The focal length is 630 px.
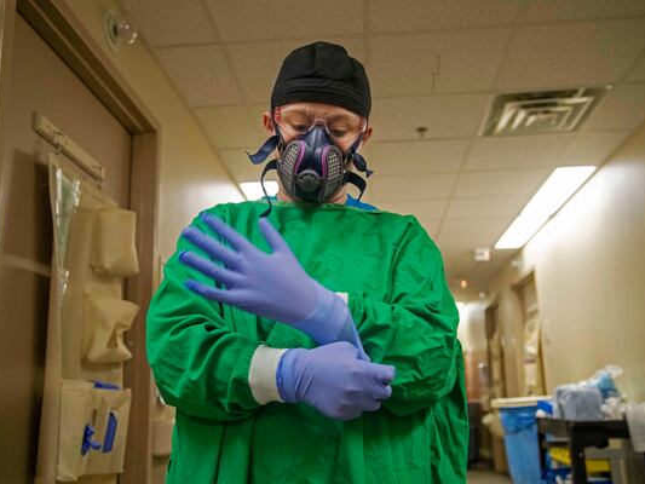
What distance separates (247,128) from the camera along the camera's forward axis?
3.76 meters

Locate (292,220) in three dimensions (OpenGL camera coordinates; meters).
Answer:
(-0.05, 0.04, -1.05)

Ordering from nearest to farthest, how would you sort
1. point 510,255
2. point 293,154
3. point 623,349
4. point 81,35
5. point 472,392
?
point 293,154, point 81,35, point 623,349, point 510,255, point 472,392

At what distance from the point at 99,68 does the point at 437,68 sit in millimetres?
1609

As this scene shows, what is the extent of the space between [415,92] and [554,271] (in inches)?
125

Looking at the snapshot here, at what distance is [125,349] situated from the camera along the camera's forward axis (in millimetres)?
2270

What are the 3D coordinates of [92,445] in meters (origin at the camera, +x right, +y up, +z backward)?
(-0.73, -0.65, -2.02)

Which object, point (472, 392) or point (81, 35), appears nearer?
point (81, 35)

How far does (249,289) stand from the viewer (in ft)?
2.63

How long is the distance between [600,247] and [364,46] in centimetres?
273

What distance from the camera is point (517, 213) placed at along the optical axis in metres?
5.73

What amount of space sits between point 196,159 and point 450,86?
58.5 inches

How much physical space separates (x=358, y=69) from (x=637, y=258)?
3.60 meters

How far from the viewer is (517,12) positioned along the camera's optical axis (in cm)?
273

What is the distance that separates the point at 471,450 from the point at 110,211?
7.75 metres

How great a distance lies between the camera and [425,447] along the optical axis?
3.06 ft

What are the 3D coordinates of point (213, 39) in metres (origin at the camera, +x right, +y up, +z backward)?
(-0.49, 0.91, -2.85)

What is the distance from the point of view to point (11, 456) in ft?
5.96

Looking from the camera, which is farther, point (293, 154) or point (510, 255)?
point (510, 255)

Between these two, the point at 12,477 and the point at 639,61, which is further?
the point at 639,61

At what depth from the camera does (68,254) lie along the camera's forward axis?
6.77 feet

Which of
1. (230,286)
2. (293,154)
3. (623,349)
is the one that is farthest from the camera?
(623,349)

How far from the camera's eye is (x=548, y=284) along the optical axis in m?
6.12
